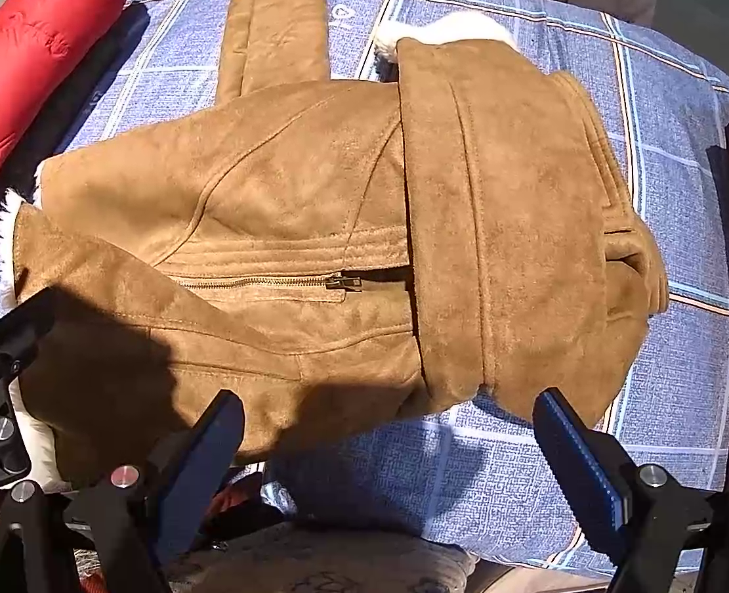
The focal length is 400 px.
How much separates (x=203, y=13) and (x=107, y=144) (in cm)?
26.5

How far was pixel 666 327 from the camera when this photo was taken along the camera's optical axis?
0.314m

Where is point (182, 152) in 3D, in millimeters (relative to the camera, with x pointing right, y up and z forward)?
(-143, 110, 278)

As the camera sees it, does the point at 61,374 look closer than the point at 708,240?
Yes

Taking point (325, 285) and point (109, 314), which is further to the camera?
point (325, 285)

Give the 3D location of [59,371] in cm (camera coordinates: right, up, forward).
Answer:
(-19.0, -4.8, 19.5)

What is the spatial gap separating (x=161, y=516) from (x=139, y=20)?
2.112ft

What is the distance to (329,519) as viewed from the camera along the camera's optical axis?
1.058 ft

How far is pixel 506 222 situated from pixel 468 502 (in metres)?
0.235

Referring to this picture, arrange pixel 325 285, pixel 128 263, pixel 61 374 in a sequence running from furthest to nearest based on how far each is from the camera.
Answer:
pixel 325 285, pixel 128 263, pixel 61 374

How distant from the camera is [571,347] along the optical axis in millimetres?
229

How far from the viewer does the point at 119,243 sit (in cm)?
33.7

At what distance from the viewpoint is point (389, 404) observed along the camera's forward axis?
286 mm

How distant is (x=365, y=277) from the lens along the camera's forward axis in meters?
0.303

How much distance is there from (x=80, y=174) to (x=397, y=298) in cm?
32.0

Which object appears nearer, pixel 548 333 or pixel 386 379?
pixel 548 333

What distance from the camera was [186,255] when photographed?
32.4cm

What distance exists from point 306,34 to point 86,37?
27.5 centimetres

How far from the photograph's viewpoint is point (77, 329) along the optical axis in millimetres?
209

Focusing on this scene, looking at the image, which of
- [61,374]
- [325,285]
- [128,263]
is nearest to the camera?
[61,374]

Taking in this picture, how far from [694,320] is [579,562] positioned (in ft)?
0.884

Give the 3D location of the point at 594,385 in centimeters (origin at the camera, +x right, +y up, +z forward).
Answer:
(15.4, -6.2, 23.7)

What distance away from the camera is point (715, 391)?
300 mm
